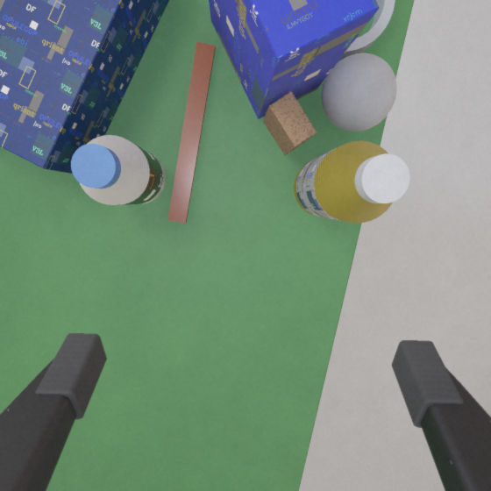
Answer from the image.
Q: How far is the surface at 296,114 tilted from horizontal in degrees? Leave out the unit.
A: 0
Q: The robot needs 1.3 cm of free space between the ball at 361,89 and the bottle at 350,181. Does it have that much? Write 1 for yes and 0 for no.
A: 1
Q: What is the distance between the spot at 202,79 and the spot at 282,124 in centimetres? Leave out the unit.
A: 10.6
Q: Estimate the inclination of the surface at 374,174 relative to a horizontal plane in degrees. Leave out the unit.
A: 0
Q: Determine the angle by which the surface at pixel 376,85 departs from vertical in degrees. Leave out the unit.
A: 81
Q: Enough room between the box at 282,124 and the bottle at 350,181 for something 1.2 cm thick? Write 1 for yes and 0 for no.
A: 1
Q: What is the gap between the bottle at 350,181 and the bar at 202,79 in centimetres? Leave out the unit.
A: 10.3
